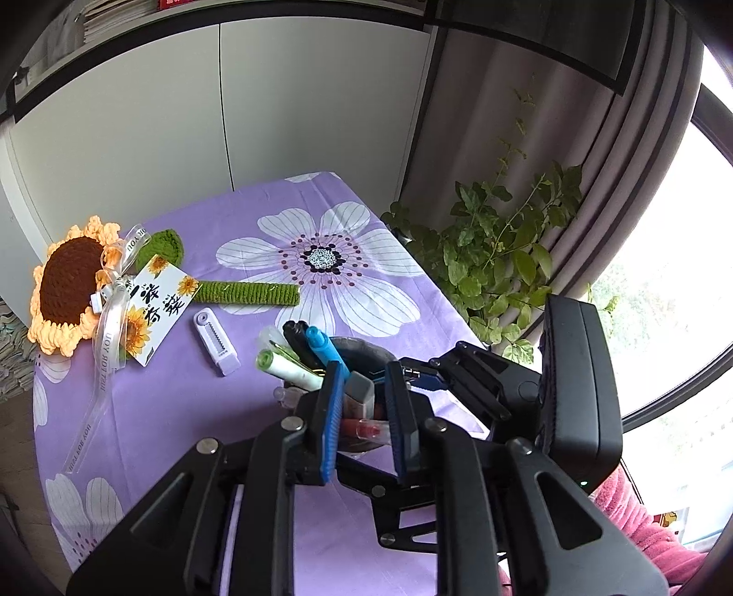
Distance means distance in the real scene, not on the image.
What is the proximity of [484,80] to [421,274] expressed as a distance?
1.968 feet

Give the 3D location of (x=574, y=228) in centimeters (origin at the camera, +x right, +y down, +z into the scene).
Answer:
(47.7, -16.5, 50.6)

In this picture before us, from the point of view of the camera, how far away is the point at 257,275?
31.5cm

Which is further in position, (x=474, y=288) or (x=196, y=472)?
(x=474, y=288)

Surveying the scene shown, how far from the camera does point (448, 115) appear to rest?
67.1 centimetres

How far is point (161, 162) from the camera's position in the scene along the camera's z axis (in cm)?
43.3

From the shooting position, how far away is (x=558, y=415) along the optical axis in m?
0.065

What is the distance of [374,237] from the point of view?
1.238ft

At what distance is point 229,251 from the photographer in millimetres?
333

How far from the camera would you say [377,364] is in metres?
0.168

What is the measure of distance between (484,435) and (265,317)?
0.252 m

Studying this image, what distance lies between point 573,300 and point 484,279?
1.651 feet

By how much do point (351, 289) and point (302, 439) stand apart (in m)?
0.252

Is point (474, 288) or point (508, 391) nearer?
point (508, 391)

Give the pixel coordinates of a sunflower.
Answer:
(68, 284)

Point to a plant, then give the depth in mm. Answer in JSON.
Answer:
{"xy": [495, 256], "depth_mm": 566}

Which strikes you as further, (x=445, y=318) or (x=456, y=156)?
(x=456, y=156)

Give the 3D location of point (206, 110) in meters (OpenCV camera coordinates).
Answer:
(-0.333, -0.391, 0.413)

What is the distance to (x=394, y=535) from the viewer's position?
100 millimetres
